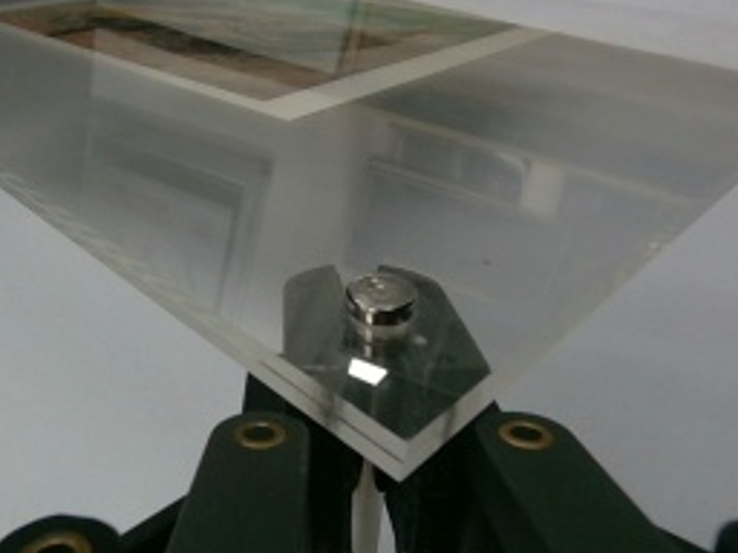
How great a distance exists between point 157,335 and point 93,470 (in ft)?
0.15

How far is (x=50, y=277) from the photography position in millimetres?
210

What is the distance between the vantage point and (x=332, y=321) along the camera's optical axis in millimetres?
83

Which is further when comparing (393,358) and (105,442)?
(105,442)

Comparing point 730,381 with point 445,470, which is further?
point 730,381

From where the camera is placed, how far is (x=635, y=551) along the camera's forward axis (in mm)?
54

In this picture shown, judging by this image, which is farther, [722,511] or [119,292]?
[119,292]

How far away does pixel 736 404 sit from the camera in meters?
0.14

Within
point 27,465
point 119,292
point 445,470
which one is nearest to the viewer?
point 445,470

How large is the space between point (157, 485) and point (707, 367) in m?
0.13

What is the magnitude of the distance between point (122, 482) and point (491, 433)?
11.3 cm

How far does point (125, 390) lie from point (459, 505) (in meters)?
0.12

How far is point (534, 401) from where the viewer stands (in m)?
0.15

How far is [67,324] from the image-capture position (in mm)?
192

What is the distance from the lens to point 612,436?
0.470 feet

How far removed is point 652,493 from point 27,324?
183 mm

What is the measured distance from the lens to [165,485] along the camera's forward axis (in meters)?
0.15

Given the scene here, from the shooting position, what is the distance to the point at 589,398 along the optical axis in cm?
15.0

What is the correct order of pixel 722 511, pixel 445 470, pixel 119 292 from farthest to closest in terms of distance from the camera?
pixel 119 292 > pixel 722 511 > pixel 445 470

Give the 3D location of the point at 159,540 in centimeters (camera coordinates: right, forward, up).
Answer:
(-2.1, 6.0, -2.7)

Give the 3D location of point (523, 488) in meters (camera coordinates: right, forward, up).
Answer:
(0.015, 0.063, -0.021)

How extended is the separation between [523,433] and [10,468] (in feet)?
0.47

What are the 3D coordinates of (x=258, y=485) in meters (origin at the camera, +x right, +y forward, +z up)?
(-0.011, 0.062, -0.021)
